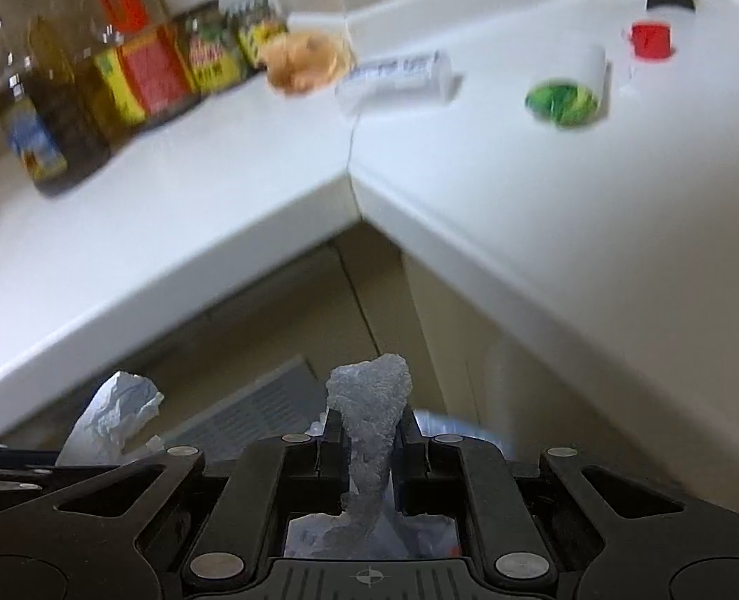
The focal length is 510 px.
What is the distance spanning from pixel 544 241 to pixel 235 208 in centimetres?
20.6

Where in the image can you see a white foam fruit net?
(370,401)

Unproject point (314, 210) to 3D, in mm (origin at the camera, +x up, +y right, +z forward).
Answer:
(58, -35, 331)

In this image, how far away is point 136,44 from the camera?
1.705 feet

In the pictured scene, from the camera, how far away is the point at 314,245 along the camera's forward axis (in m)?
0.364

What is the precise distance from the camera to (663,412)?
0.151 m

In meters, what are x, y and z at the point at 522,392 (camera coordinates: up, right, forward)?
(-0.058, 0.096, 0.317)

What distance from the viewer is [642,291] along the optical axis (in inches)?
7.16

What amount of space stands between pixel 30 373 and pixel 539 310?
304 millimetres

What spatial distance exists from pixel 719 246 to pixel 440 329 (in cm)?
24.9

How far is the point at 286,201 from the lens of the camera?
1.052 ft

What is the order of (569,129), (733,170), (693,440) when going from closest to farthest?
(693,440) → (733,170) → (569,129)

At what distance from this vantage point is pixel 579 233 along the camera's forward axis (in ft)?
0.712

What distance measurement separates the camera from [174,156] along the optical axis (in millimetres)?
477

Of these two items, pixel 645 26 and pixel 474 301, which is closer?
pixel 474 301

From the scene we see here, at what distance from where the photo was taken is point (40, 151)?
48.8 cm

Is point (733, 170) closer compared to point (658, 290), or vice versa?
point (658, 290)

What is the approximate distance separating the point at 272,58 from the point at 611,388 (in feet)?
1.450
